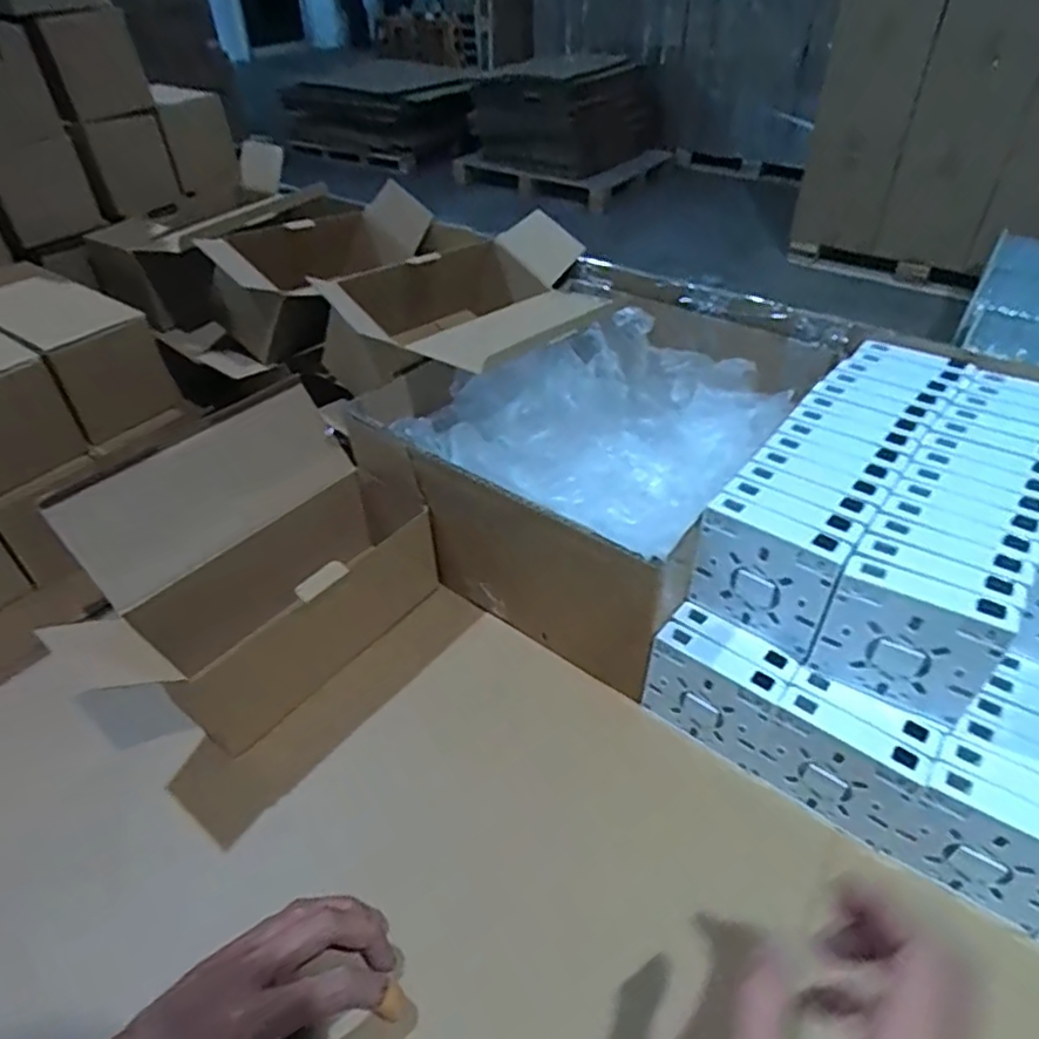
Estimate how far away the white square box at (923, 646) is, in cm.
39.8
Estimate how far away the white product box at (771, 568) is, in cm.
43.7
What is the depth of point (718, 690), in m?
0.460
